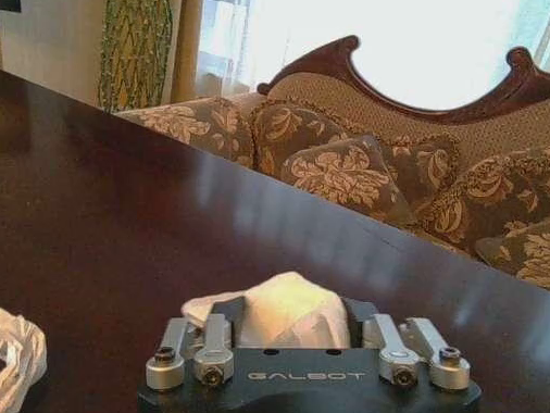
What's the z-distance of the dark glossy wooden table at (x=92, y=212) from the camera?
The depth is 12.8 in.
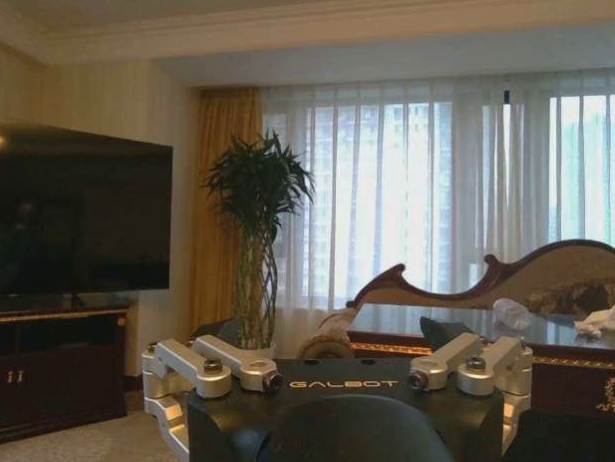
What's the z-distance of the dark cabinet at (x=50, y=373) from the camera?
The depth is 80.1 in.
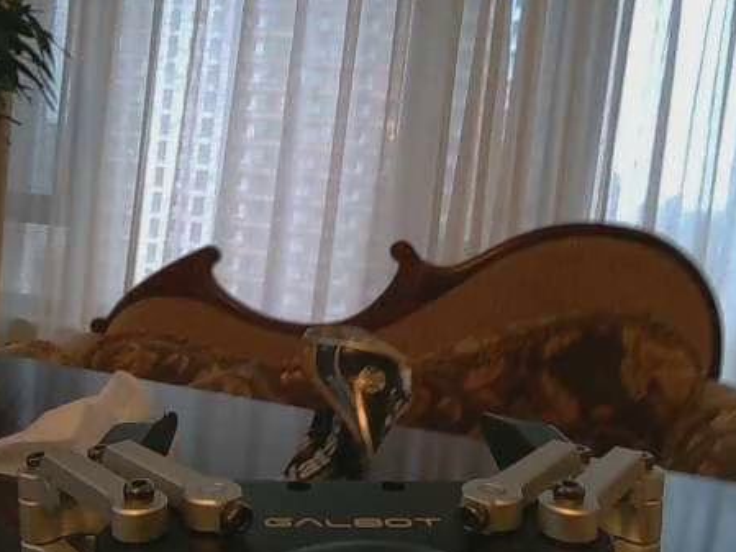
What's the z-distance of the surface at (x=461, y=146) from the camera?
The depth is 91.5 in.
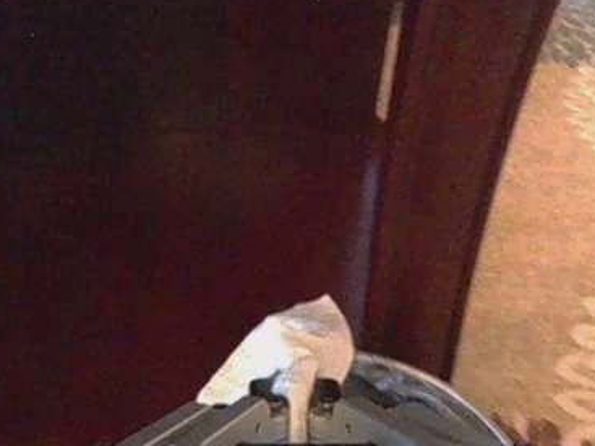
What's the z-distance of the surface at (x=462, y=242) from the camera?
The depth is 17.1 in.
